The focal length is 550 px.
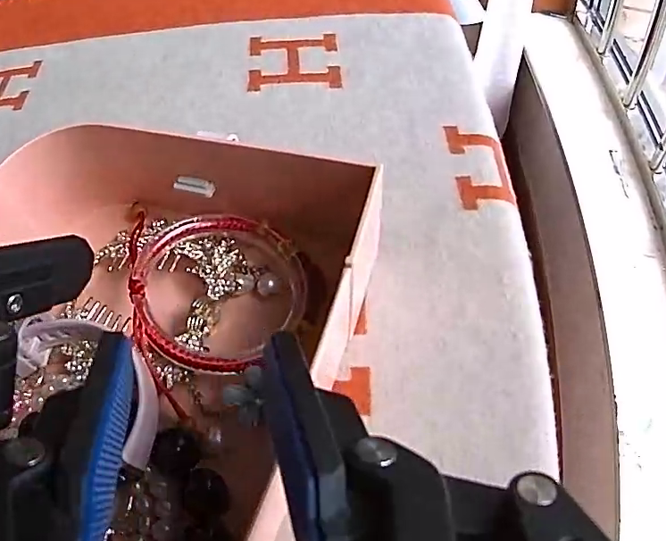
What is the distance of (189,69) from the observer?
26.0 cm

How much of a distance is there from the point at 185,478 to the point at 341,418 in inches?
3.10

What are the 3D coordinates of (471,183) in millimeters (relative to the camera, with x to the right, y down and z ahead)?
(57, -33, 216)

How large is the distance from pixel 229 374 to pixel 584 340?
0.584 m

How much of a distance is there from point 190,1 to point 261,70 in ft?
0.293

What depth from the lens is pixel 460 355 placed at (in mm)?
181

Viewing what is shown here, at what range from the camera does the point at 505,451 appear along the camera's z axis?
0.164 meters

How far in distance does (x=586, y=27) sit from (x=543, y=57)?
0.121 m

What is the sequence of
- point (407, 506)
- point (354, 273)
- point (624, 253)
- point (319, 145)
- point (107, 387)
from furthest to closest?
point (624, 253) > point (319, 145) > point (354, 273) > point (107, 387) > point (407, 506)

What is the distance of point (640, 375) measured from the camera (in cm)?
53.1

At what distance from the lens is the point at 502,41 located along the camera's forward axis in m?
0.712

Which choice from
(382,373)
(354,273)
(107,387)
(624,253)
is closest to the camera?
(107,387)

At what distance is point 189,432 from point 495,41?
0.718m

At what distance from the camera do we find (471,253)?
20.0 centimetres

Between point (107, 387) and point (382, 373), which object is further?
point (382, 373)

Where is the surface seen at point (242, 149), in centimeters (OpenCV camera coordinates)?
(-2.8, -3.8, 16.8)

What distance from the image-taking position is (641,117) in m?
0.685

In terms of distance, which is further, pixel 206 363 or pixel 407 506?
pixel 206 363

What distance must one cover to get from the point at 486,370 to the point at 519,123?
2.624 feet

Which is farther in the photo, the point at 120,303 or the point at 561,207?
the point at 561,207

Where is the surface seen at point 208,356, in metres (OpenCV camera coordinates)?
(-0.039, 0.028, 0.169)

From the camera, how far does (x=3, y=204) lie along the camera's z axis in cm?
16.9

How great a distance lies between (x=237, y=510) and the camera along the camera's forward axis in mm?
149
